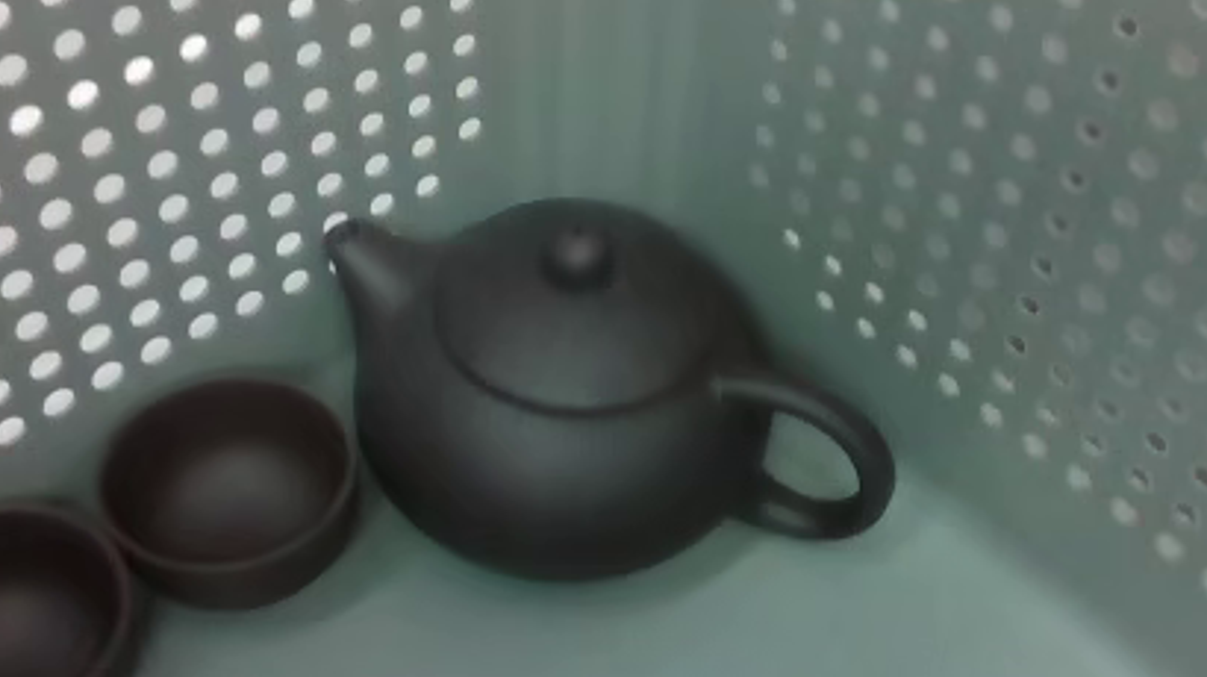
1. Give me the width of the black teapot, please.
0.082 m.
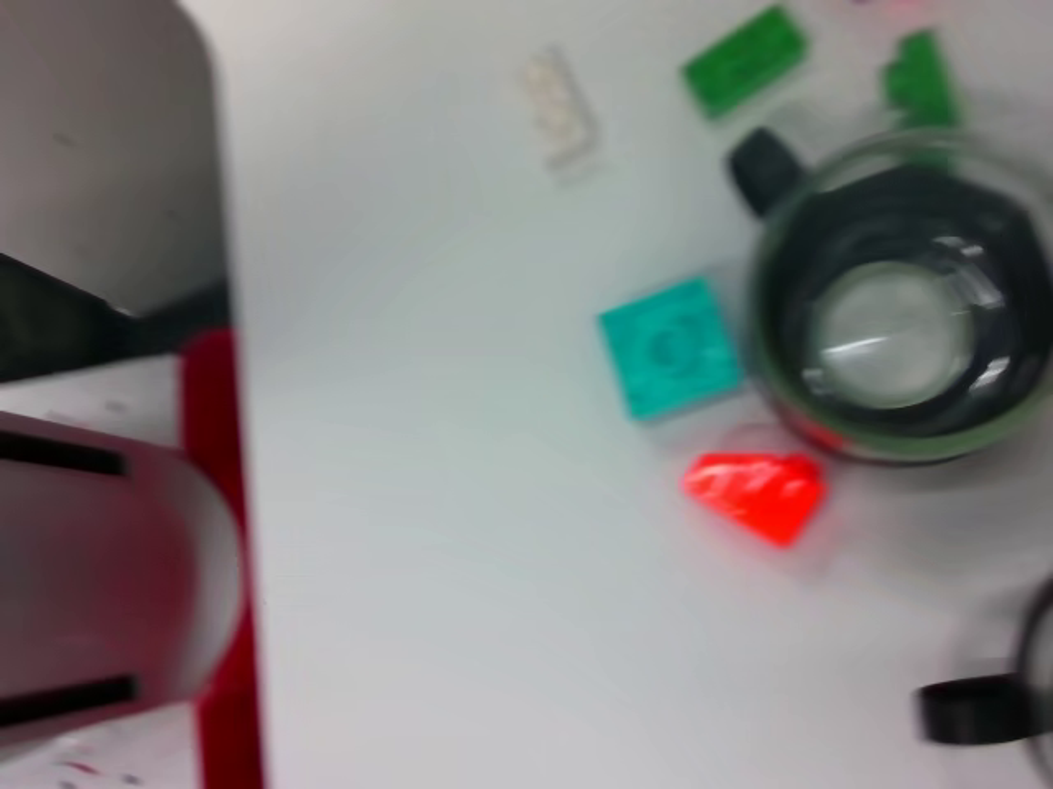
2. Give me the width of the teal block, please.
0.033 m.
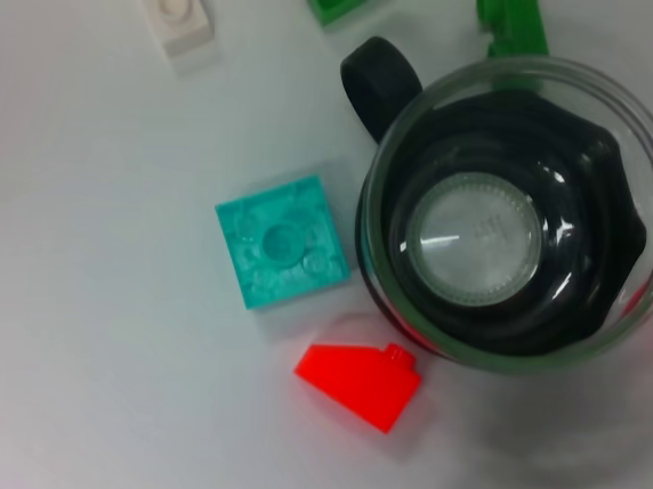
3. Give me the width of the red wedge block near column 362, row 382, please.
0.020 m.
